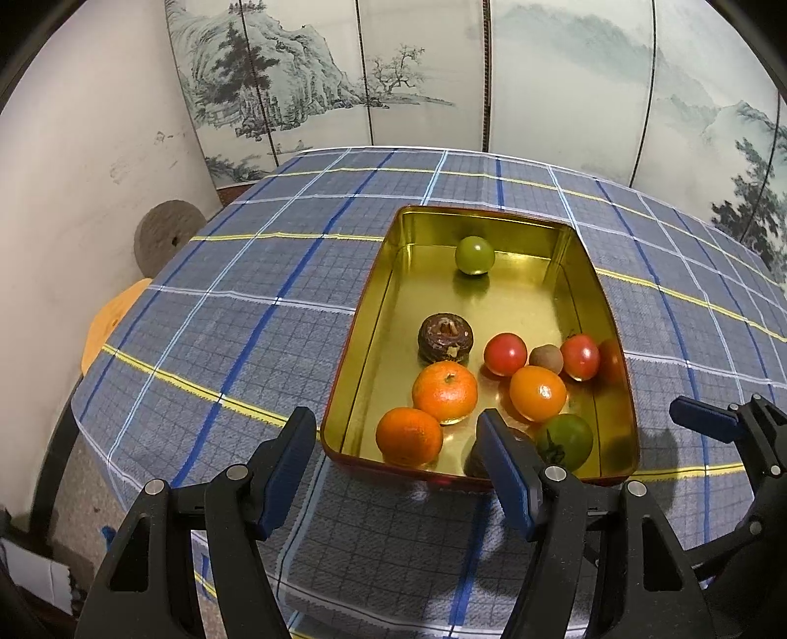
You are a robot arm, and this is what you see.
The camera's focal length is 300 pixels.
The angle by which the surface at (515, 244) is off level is 90°.
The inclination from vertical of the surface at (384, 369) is 88°.
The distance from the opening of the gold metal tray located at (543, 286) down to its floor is 4.7 centimeters.
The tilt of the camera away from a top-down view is 41°.
